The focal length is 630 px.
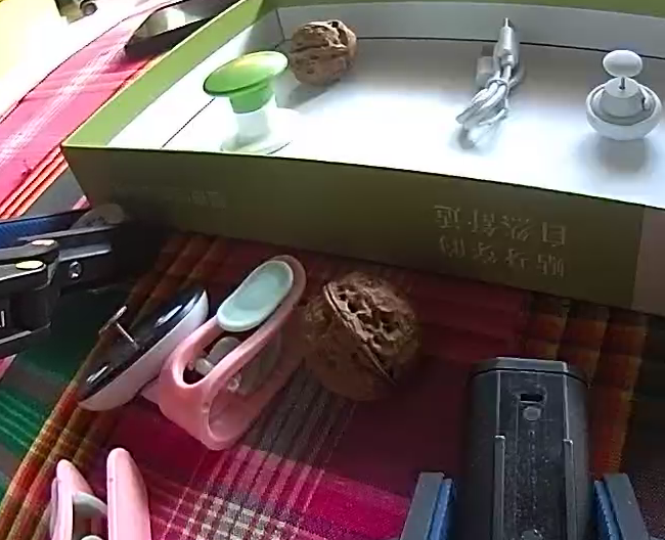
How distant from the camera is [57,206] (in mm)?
271

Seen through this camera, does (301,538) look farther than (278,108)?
No

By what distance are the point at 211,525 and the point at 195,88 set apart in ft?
0.656

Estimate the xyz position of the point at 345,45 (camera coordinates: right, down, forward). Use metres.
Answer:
(0.001, -0.094, 0.255)

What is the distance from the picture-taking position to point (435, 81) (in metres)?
0.249

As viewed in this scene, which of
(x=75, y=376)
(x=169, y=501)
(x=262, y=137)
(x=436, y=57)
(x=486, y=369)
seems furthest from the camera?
(x=436, y=57)

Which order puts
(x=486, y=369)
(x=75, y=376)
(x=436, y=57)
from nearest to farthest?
(x=486, y=369) < (x=75, y=376) < (x=436, y=57)

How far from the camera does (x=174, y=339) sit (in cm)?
15.1

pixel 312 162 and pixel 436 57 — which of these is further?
pixel 436 57

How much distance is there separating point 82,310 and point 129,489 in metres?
0.091

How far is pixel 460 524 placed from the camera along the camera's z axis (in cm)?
10.4

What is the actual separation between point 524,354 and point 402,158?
93 mm

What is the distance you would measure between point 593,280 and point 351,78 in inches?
6.36

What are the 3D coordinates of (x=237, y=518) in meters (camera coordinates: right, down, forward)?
(-0.024, 0.055, 0.137)

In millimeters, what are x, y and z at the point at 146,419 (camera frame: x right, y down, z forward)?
(-53, 39, 166)

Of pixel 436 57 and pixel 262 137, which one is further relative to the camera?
pixel 436 57

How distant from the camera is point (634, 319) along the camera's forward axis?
14.4 cm

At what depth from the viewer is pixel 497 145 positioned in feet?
0.683

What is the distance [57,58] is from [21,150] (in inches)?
6.85

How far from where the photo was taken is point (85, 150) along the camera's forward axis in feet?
0.696

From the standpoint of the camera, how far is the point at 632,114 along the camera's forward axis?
0.605ft

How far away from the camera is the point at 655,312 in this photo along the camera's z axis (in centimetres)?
14.1

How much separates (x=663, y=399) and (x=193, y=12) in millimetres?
365
